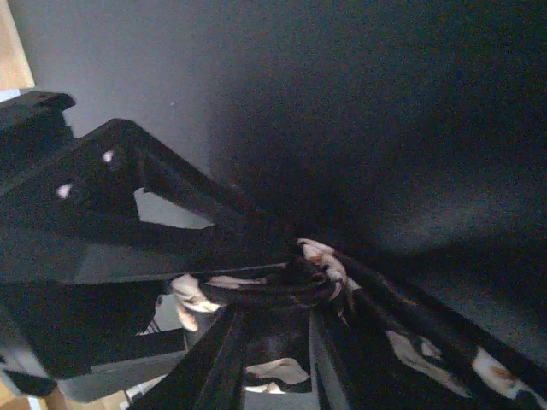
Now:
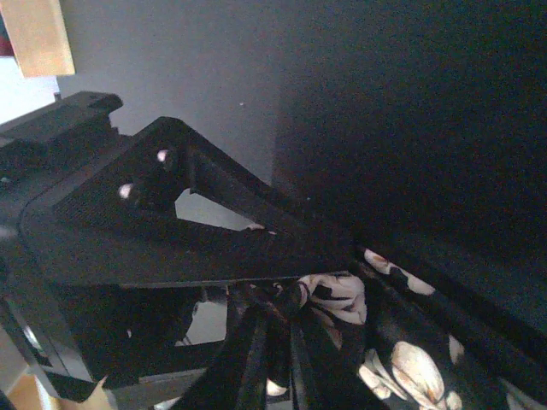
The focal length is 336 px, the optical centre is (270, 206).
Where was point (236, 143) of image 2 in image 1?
[174, 139]
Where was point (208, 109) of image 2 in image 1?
[149, 109]
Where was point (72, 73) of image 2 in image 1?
[32, 84]
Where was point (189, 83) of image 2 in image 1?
[130, 86]
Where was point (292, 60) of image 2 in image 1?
[205, 56]
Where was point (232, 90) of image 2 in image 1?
[164, 89]
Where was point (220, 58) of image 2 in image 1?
[150, 60]
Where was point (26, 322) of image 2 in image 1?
out of view
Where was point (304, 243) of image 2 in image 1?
moved
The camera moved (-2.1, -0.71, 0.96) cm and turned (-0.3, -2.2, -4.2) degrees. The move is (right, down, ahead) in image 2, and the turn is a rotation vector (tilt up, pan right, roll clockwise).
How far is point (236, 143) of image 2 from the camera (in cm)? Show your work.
In image 1: (174, 139)
Lens distortion: small
Corrected for the turn = (174, 139) rotated by (0.3, 2.2, 4.2) degrees = (193, 132)
Shift in x = 193 − 236 = -43 px
Pixels from centre = 193 − 270 = -77 px
Depth = (focal length × move right − pixels from centre × move ahead) / shift = (336 × (-2.1) − (-77) × 0.96) / (-43) = (-705.6 − (-73.92)) / (-43) = -631.68 / (-43) = 14.7 cm
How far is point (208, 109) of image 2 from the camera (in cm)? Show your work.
In image 1: (149, 109)
Lens distortion: small
Corrected for the turn = (149, 109) rotated by (0.3, 2.2, 4.2) degrees = (171, 100)
Shift in x = 171 − 208 = -37 px
Pixels from centre = 171 − 270 = -99 px
Depth = (focal length × move right − pixels from centre × move ahead) / shift = (336 × (-2.1) − (-99) × 0.96) / (-37) = (-705.6 − (-95.04)) / (-37) = -610.56 / (-37) = 16.5 cm
